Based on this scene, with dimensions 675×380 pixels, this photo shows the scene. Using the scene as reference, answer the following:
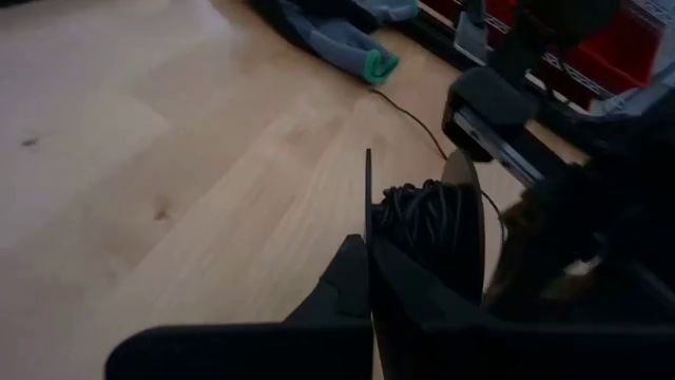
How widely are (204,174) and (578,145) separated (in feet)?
1.673

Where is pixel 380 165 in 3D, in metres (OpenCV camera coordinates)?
(0.032, -0.022, 0.275)

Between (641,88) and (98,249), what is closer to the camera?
(98,249)

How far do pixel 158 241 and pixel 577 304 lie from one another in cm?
18.9

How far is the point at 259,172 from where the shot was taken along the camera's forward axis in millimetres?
218

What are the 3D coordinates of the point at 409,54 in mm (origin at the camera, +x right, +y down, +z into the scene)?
(90, -179, 439)

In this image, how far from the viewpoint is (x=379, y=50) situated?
33.9 cm

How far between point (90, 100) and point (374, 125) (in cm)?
20.9

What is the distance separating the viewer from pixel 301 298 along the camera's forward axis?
0.180 m

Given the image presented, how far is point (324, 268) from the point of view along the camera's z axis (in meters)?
0.197

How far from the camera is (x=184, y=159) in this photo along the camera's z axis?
0.657 ft

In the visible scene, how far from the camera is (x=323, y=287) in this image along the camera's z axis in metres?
0.071

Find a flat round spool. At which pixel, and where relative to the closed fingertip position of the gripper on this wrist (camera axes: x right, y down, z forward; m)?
[427,227], offset (0.021, -0.007, 0.012)

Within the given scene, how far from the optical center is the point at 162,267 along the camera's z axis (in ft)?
0.522

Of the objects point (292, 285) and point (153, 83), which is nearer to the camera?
point (292, 285)

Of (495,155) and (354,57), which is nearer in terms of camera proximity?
(495,155)

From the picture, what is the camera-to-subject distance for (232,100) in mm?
248

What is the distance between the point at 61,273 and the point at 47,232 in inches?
0.84

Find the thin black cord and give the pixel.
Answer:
(406, 216)
